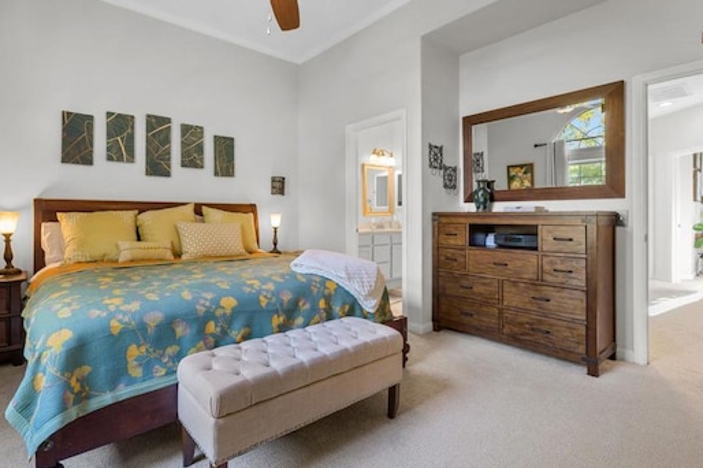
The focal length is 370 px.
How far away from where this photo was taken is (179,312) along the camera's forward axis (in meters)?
1.72

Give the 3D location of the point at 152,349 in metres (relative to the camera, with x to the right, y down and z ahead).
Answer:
(-0.90, 0.52, 1.61)

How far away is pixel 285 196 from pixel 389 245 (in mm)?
1794

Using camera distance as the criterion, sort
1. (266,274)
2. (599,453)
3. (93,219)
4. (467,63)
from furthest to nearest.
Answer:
1. (467,63)
2. (93,219)
3. (266,274)
4. (599,453)

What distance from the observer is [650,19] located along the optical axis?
115 inches

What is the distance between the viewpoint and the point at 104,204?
3427 millimetres

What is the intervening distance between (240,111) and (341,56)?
1401mm

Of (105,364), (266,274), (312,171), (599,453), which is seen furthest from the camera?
(312,171)

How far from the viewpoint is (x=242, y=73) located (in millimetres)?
4477

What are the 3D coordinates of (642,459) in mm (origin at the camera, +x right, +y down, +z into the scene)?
(1323, 1032, 1815)

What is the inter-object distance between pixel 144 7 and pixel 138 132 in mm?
1278

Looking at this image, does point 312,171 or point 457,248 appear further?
point 312,171

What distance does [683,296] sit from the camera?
17.4 ft

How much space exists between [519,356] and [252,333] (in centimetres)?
224

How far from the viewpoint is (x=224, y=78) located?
4.32 metres

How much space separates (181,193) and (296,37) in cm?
231

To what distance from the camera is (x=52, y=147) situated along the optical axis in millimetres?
3203

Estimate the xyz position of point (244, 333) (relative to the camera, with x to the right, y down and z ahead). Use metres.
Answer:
(-0.58, 0.53, 1.93)

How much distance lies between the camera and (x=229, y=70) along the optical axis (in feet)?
14.3

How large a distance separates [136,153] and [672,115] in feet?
25.8

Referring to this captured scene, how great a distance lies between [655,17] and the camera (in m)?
2.90

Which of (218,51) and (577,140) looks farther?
(218,51)

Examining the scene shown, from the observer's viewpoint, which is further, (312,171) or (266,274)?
(312,171)
